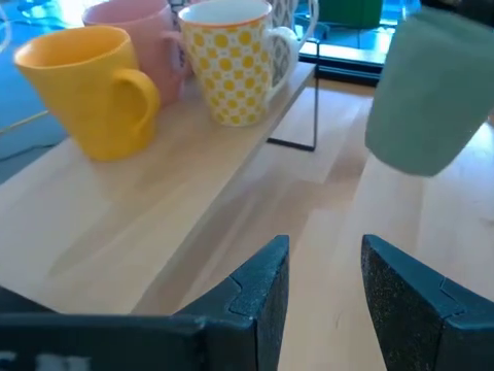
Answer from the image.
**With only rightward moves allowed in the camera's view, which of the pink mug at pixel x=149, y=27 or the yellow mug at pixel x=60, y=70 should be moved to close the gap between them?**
The yellow mug.

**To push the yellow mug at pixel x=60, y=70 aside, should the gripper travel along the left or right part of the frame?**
Left.

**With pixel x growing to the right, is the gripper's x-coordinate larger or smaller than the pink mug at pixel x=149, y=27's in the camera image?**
Larger.

